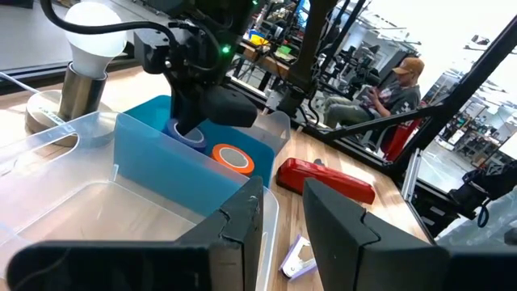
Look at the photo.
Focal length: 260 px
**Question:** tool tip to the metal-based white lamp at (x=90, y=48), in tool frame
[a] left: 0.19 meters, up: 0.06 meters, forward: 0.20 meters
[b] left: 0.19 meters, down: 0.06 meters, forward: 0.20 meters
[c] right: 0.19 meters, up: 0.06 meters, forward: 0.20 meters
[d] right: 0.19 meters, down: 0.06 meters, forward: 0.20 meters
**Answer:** a

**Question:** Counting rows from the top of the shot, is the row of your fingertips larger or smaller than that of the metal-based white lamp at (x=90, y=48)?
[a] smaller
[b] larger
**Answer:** b

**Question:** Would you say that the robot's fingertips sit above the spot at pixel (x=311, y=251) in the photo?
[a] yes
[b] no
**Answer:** a

